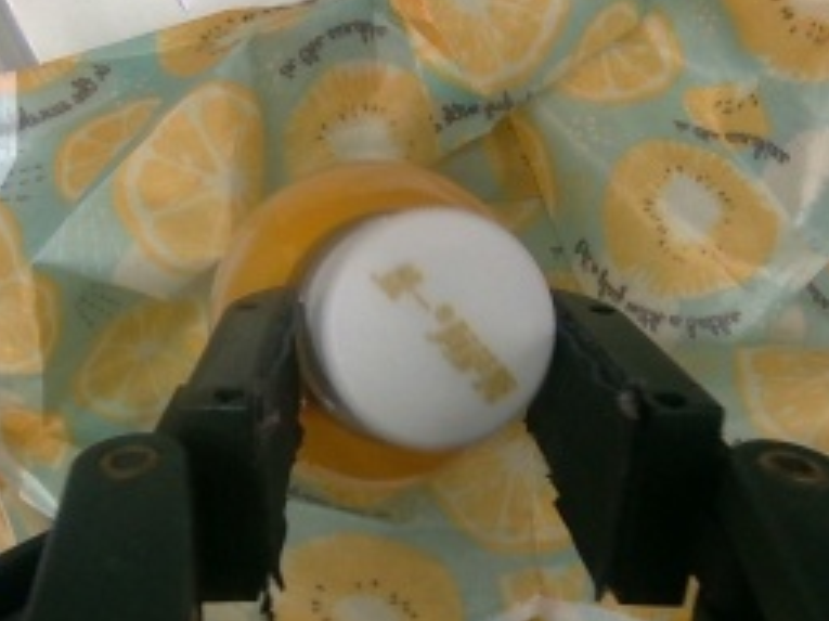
Prompt: Now determine: the white cap or the fruit-print cloth, which is farther from the camera?
Response: The fruit-print cloth.

Prompt: Please check if the white cap's width goes beyond 60 mm. Yes or no?
Response: No.

Prompt: Looking at this photo, what's the depth of the orange juice bottle, in mm?
Response: 90 mm.

